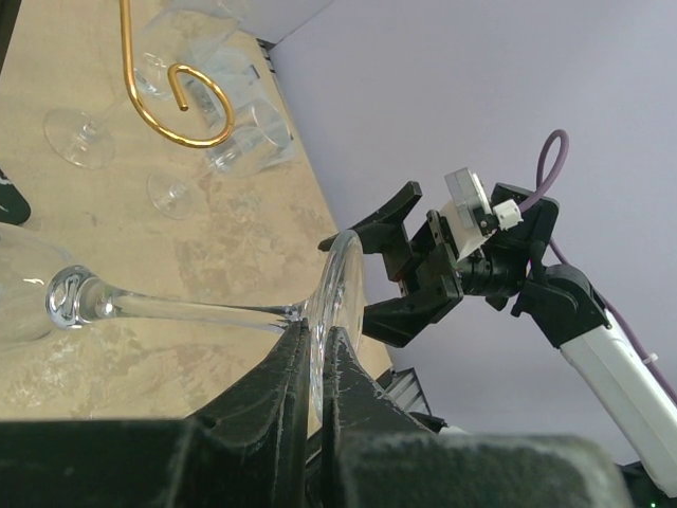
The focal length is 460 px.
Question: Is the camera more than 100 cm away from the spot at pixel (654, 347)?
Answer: no

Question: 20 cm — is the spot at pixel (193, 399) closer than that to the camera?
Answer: no

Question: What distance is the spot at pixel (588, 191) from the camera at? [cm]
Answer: 72.8 cm

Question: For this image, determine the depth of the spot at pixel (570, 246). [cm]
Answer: 75.2 cm

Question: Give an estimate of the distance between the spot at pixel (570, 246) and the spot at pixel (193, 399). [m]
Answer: 0.629 m

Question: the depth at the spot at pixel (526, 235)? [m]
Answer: 0.451 m

